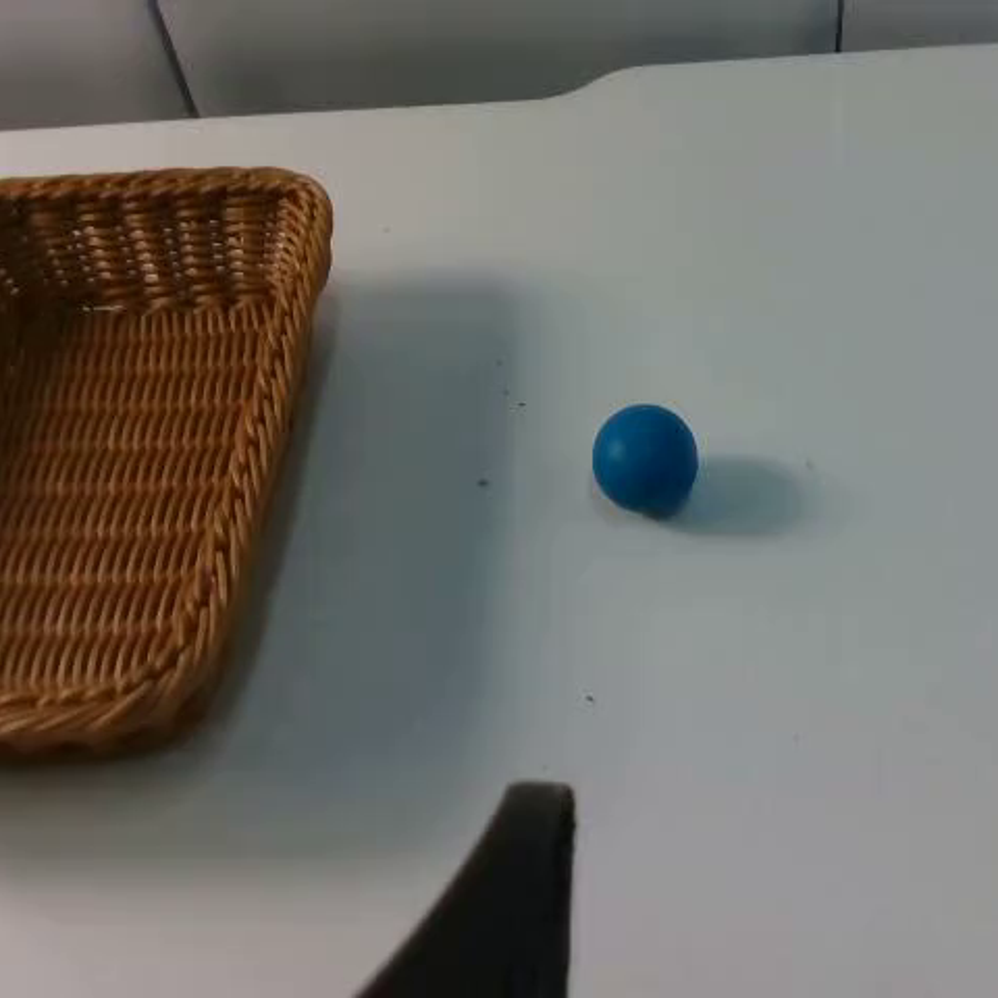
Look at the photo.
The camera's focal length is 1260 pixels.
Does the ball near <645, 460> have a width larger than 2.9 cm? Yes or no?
Yes

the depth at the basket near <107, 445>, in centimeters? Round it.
53 cm

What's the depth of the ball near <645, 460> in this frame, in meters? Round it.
0.46 m

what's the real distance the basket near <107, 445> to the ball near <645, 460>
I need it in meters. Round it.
0.23 m

